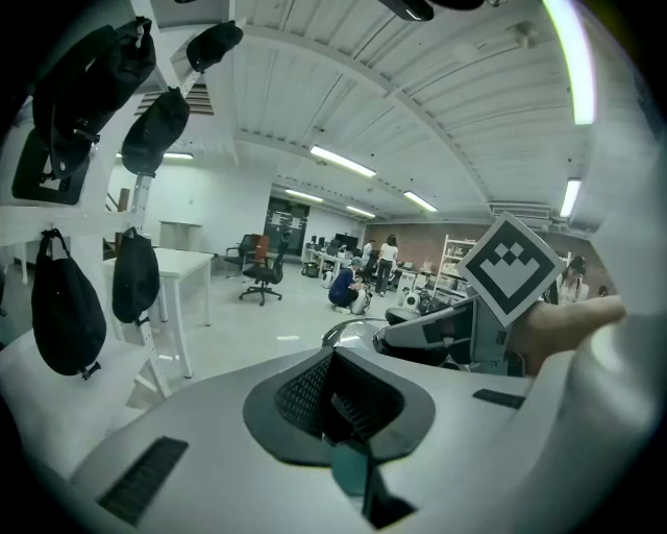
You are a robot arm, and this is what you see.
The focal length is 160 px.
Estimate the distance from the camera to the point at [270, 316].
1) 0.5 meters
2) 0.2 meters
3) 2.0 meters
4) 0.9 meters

3) 2.0 meters

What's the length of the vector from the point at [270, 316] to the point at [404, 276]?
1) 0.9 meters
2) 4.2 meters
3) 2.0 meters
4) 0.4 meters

2) 4.2 meters

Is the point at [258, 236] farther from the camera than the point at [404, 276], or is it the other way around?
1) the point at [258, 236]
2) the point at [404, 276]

2) the point at [404, 276]

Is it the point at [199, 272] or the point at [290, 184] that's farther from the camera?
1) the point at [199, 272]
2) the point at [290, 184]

2) the point at [290, 184]

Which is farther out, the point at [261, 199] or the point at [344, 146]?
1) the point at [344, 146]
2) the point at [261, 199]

2) the point at [261, 199]

